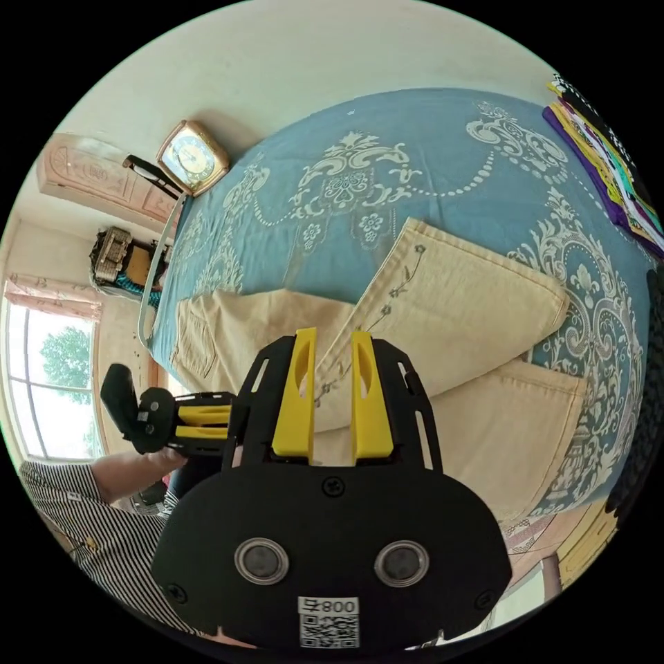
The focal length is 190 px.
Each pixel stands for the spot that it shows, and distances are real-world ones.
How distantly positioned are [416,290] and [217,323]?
14.45 inches

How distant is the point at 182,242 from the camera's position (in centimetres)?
64.5

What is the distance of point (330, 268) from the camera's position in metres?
0.27

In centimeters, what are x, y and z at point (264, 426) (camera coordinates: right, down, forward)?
(-2.6, 3.3, 6.5)

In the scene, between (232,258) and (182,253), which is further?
(182,253)

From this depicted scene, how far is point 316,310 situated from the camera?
25.9cm

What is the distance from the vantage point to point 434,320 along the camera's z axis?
0.654 ft

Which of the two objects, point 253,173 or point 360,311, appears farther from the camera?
point 253,173

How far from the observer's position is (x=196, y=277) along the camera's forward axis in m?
0.50

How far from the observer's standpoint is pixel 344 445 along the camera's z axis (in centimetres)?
22.7

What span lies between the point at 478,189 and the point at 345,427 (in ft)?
1.24

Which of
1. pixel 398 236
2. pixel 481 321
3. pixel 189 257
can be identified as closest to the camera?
pixel 481 321

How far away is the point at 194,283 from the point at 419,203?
628 millimetres

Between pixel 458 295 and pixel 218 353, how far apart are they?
0.42 m

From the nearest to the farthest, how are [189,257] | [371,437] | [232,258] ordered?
[371,437], [232,258], [189,257]

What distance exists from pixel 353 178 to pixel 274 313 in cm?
27.5

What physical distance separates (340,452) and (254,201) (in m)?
0.58

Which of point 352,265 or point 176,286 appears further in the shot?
point 176,286

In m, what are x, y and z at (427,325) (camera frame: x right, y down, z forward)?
(0.104, -0.014, 0.202)

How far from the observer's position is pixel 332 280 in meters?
0.27

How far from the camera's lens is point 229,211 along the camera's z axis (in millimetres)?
469

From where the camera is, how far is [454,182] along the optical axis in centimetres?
19.4

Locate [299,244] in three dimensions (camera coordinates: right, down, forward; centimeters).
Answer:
(-6.1, -16.2, 30.9)
